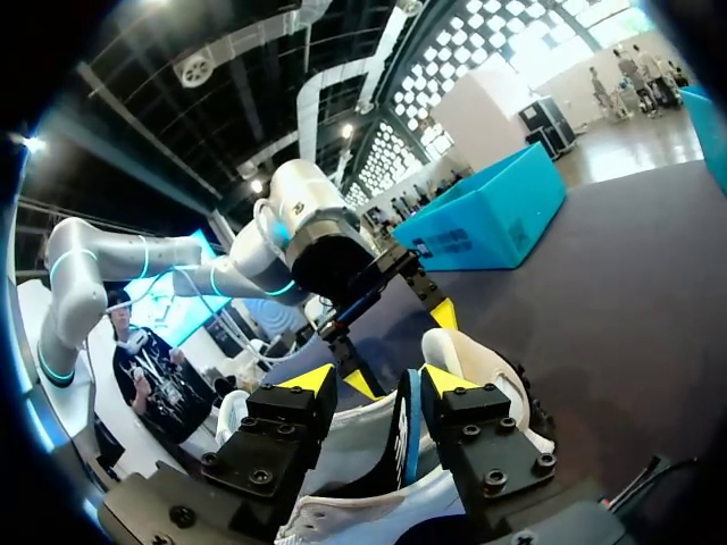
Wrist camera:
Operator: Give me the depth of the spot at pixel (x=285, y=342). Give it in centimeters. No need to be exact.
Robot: It's roughly 250 cm from the lens.
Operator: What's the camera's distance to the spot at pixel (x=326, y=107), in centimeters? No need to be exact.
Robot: Roughly 517 cm from the viewpoint.
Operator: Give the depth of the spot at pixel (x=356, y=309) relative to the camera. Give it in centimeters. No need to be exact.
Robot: Around 25 cm.
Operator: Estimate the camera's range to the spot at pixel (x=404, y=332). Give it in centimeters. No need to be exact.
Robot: Roughly 43 cm.
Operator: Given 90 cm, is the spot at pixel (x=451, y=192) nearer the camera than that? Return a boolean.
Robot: True
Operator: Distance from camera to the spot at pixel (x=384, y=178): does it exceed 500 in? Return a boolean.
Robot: False
